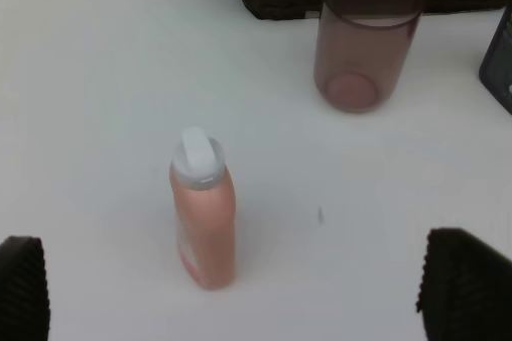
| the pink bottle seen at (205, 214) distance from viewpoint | 31.9 cm. |
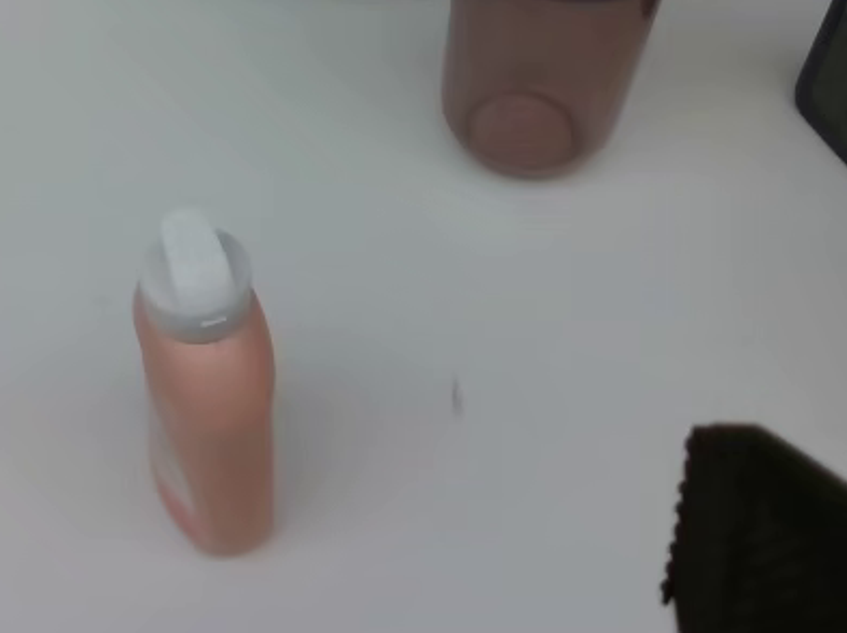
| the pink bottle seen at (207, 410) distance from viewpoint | 32.1 cm. |
